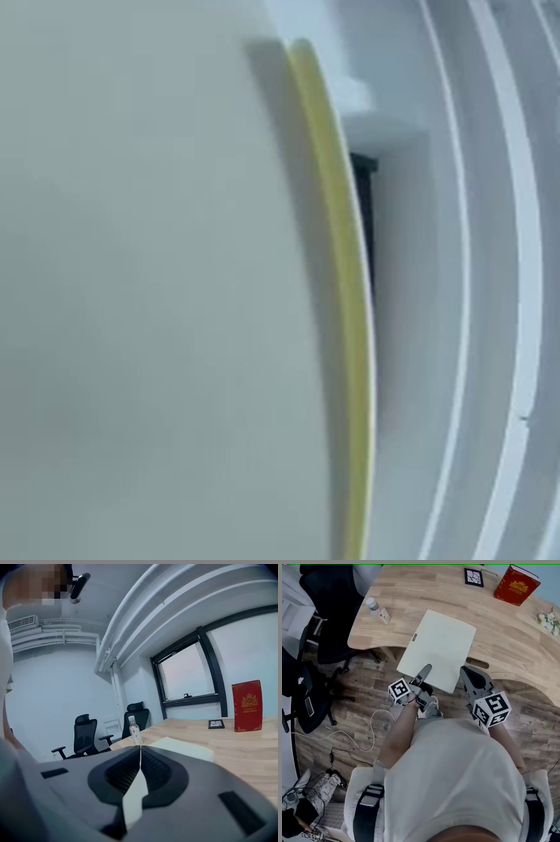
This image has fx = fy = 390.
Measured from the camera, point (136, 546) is 48 millimeters away.
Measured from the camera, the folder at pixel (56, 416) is 48 millimeters away.
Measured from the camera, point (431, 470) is 1258 millimeters away.
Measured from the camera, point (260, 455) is 62 millimeters away.
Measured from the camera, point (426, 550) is 1232 millimeters away.
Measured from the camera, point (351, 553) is 66 millimeters away.
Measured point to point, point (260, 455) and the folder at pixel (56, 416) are 34 millimeters apart.
